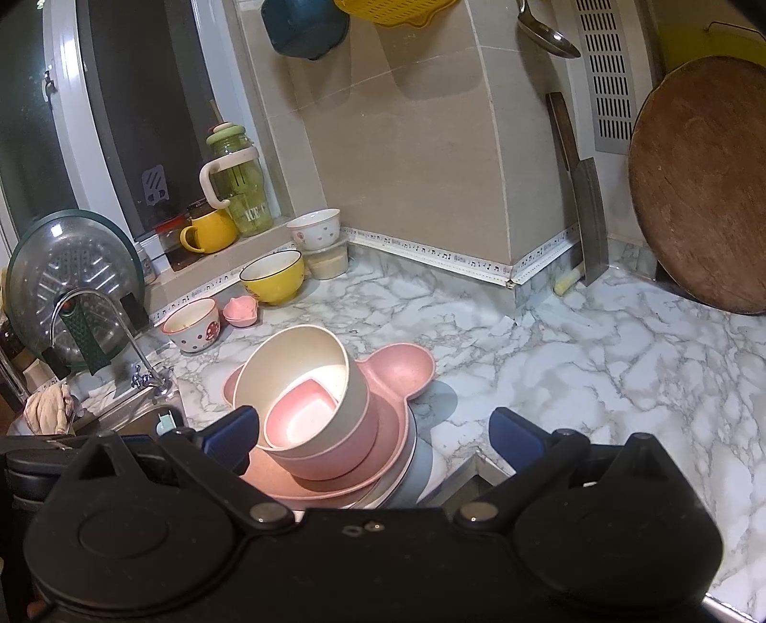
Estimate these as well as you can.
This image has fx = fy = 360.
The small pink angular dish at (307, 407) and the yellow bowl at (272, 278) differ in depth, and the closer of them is the small pink angular dish.
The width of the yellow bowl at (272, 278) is 113 mm.
